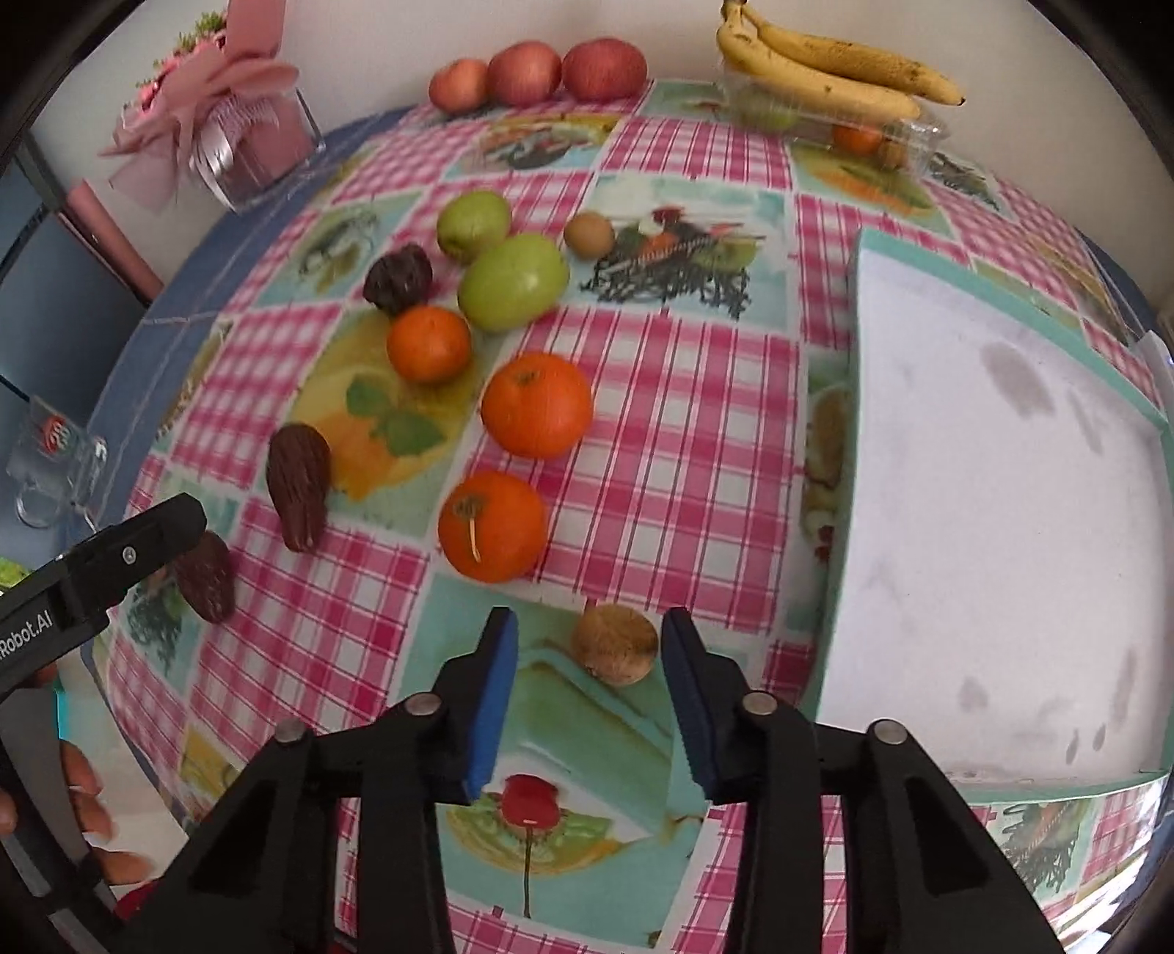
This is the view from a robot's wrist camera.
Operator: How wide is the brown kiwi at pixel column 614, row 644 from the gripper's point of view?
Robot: around 0.026 metres
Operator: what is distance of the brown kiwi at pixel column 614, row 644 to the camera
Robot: around 0.123 metres
